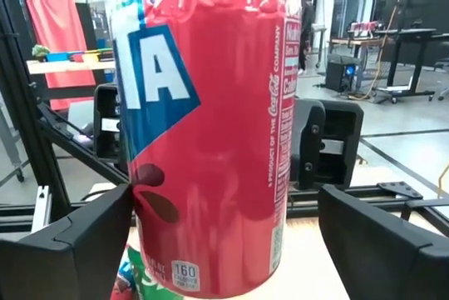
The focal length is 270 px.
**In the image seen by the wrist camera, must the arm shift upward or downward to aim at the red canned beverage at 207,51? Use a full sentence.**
To line up on the red canned beverage at 207,51, the camera view shows the gripper should go up.

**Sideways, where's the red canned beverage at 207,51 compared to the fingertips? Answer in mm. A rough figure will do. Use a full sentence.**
Lining my fingers up with the red canned beverage at 207,51 takes a sideways move of 9 mm to the left.

